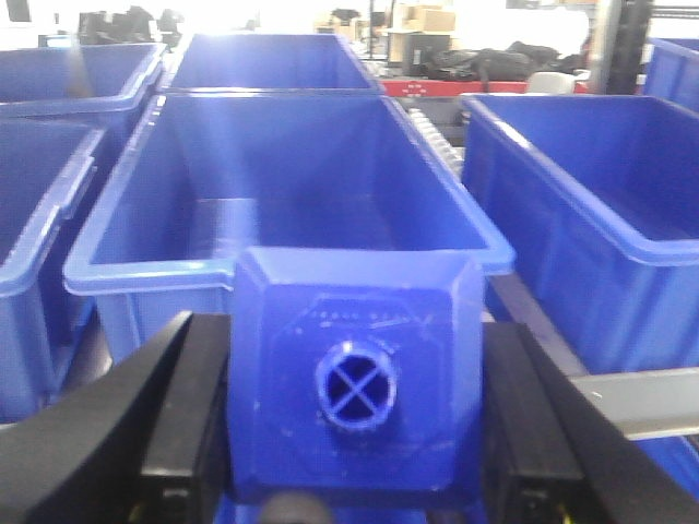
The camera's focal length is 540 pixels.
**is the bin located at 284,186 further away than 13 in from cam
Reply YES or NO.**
YES.

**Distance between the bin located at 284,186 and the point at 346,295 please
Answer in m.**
Best guess: 0.733 m.

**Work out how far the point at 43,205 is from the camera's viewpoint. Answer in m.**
Somewhere near 0.478 m.

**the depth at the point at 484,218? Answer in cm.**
Approximately 48.4 cm.

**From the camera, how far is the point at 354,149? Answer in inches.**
Depth: 33.4 in.

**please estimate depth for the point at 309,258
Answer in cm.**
It's 9.7 cm away.

